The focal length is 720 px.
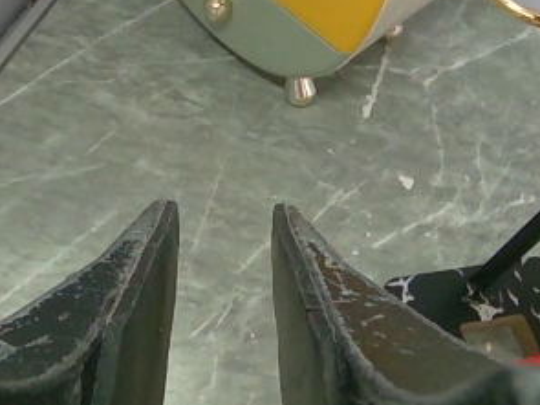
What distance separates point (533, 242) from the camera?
445mm

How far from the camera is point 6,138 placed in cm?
50.4

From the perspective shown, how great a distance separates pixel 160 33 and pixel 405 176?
23.3cm

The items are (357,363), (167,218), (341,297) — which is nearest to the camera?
(357,363)

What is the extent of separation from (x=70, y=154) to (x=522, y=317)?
33.2cm

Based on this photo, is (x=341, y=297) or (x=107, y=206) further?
(x=107, y=206)

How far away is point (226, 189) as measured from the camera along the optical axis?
52.4cm

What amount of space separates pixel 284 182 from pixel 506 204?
0.587 ft

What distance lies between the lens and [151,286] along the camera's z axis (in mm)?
111

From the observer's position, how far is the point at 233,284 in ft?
1.594

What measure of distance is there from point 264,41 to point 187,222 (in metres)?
0.150

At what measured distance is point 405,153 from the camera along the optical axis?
58.0cm

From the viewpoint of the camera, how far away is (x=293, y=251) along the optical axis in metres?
0.128

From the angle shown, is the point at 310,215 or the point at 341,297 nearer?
the point at 341,297

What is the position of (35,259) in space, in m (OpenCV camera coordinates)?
(-0.152, 0.037, 0.463)

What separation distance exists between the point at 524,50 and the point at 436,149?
0.566 ft

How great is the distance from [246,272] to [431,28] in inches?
12.64

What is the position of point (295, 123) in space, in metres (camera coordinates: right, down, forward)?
(0.020, -0.063, 0.571)

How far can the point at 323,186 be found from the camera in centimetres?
54.5

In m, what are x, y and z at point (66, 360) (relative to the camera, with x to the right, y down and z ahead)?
(-0.021, 0.016, 0.074)

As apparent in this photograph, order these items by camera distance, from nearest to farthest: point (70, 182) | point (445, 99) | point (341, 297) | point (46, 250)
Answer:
1. point (341, 297)
2. point (46, 250)
3. point (70, 182)
4. point (445, 99)

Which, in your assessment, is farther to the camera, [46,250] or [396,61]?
[396,61]

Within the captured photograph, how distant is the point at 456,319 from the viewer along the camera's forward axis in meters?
0.489
